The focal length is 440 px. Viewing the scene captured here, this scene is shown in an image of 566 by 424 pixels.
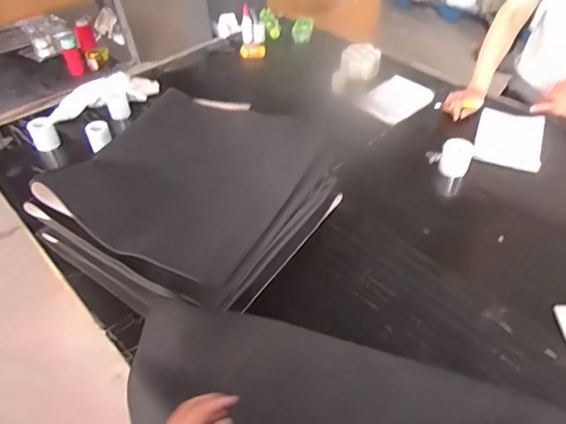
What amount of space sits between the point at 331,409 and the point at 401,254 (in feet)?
1.150

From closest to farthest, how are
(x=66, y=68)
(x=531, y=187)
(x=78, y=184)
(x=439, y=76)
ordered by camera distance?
(x=78, y=184) → (x=531, y=187) → (x=439, y=76) → (x=66, y=68)

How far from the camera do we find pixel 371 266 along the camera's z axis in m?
0.881

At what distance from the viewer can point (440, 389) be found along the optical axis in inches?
26.37

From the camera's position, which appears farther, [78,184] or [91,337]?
[91,337]

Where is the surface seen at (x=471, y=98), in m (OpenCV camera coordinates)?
(0.529, -0.318, 1.225)

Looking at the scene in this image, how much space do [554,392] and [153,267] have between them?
2.224 ft

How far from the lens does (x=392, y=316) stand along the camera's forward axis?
79.5 centimetres

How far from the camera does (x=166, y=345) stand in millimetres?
687

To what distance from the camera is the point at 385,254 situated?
35.57 inches

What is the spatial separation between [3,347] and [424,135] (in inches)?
65.08

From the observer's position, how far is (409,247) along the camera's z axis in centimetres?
91.9

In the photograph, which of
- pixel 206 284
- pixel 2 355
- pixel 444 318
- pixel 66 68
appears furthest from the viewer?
pixel 66 68

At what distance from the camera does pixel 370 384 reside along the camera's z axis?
69.6 cm

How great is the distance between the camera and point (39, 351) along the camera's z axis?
5.400 ft

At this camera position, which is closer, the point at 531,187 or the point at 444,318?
the point at 444,318

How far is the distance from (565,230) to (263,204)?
2.209ft

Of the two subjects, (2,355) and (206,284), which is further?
(2,355)

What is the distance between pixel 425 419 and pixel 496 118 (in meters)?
0.885

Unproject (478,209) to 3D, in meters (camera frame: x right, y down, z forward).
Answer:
(0.460, -0.007, 1.023)

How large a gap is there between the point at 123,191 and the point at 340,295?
58.9cm

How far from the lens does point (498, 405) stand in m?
0.632

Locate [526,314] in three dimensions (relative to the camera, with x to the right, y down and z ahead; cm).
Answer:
(44.2, 18.5, 79.0)
